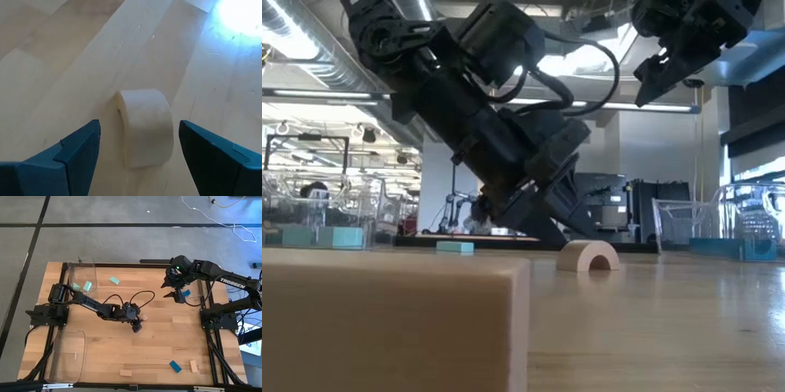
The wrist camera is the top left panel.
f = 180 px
[INFO] sideways move to the arch block at pixel (145, 127) (centimetres; positive means left): -0.6
